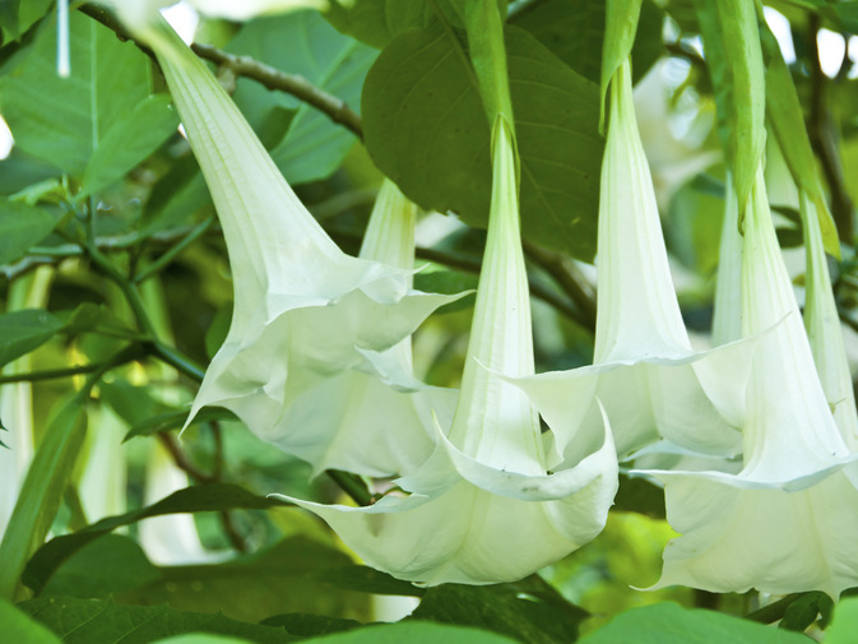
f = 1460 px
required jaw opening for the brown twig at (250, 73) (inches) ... 0.4
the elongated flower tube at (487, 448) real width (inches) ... 5.8
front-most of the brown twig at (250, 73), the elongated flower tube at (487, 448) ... elongated flower tube
